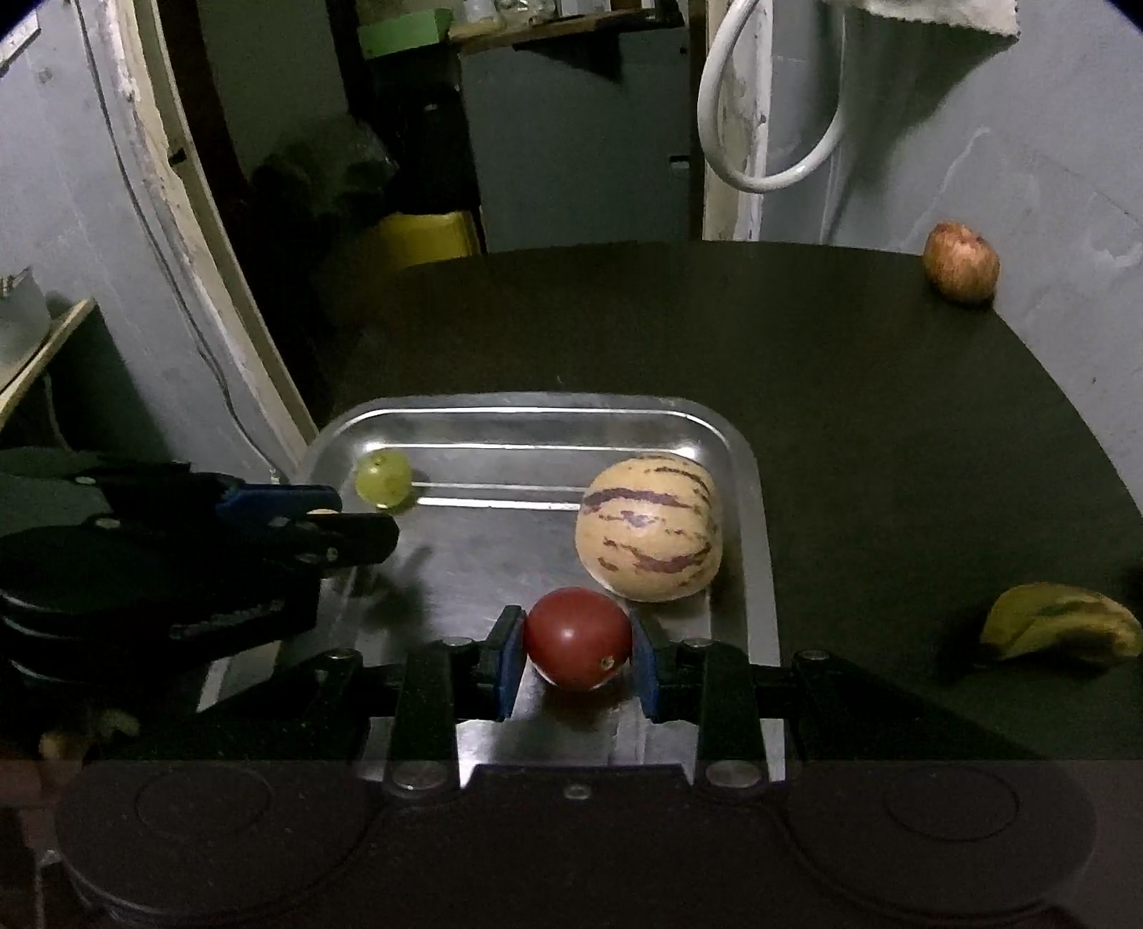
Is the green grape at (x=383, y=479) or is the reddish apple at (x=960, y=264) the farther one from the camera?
My answer is the reddish apple.
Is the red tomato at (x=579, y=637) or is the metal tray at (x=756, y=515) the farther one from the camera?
My answer is the metal tray.
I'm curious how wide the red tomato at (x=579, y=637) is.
Something like 2.8cm.
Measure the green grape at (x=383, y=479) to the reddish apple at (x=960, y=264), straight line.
roughly 40.2cm
